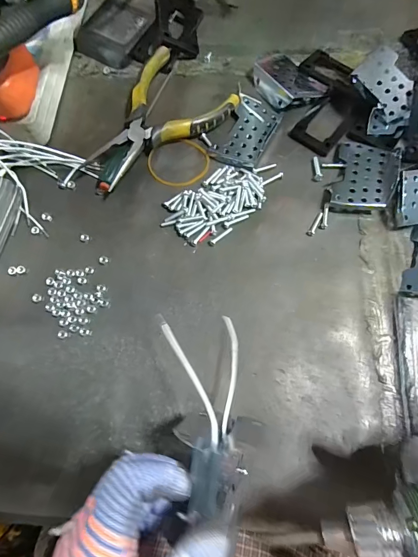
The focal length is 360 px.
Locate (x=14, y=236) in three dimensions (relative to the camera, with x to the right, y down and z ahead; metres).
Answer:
(-0.172, -0.037, 0.315)

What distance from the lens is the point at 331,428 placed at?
0.857ft

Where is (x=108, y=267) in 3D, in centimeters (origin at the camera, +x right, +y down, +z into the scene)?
(-8.5, -0.9, 30.3)

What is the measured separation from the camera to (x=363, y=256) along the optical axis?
298 millimetres

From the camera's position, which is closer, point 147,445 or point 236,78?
point 147,445

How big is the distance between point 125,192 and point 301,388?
22.6 centimetres

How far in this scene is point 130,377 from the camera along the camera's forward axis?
27.6 centimetres

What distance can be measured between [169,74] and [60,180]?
0.157 m

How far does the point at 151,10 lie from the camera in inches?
14.64

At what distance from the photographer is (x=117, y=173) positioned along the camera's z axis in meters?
0.312

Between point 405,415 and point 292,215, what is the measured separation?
17.8cm

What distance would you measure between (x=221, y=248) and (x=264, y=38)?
0.791 feet

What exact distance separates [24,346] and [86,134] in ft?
0.680

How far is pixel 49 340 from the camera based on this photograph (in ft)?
0.932

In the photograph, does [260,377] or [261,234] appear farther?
[261,234]

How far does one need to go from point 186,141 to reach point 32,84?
0.464 feet

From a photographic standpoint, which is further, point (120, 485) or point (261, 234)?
point (261, 234)

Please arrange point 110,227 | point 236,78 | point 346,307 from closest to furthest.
point 346,307, point 110,227, point 236,78

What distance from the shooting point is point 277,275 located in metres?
0.295

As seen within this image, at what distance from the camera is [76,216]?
1.050ft

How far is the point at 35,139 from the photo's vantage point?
0.332 metres

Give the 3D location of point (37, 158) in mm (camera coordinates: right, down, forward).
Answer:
(-160, -112, 332)

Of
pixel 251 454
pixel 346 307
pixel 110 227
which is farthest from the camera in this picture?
pixel 110 227
